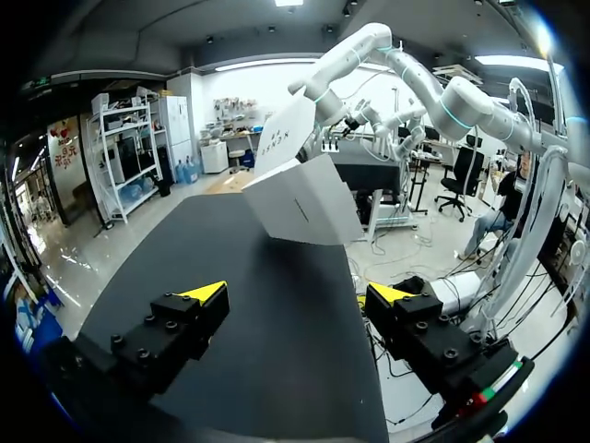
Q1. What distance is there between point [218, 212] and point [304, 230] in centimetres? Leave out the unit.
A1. 49.2

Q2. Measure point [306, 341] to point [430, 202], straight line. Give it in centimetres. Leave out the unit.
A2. 302.4

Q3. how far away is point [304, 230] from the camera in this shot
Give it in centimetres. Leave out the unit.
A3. 33.1

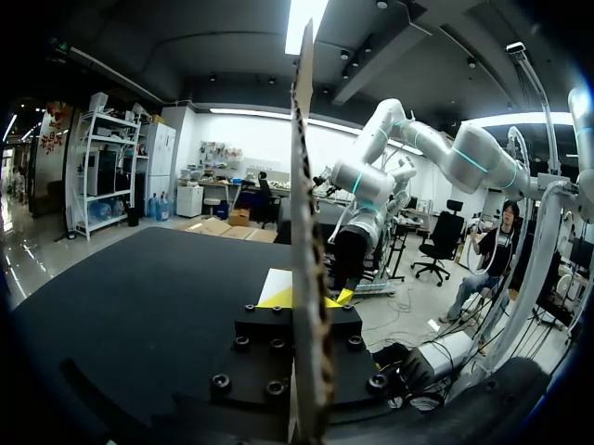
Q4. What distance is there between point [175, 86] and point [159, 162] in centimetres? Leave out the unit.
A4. 198.2

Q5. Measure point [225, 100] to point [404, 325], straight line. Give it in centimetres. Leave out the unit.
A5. 530.7

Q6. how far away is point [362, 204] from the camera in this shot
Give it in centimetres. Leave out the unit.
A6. 52.5

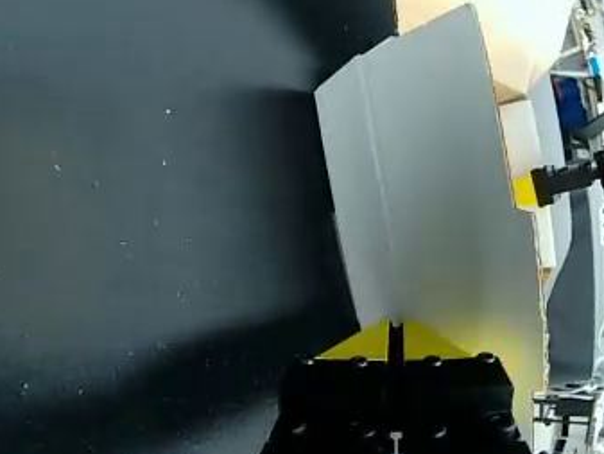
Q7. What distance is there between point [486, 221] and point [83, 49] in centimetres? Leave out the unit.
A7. 11.8

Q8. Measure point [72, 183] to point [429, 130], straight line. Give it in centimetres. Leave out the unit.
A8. 9.6

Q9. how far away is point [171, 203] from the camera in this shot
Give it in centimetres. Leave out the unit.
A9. 9.8

